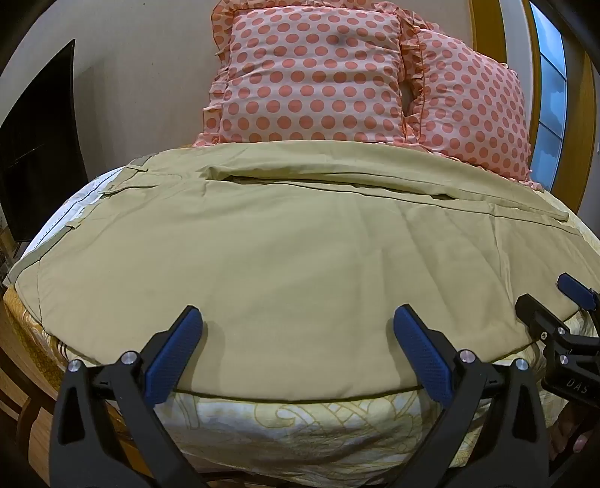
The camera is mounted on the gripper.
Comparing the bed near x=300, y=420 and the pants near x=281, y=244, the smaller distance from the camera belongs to the bed.
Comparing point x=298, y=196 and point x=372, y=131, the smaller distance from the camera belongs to point x=298, y=196.
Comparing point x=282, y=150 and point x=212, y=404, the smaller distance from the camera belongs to point x=212, y=404.
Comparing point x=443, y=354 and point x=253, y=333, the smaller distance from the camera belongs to point x=443, y=354.
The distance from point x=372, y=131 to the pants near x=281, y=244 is 0.386 m.
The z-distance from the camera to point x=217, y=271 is 0.140 m.
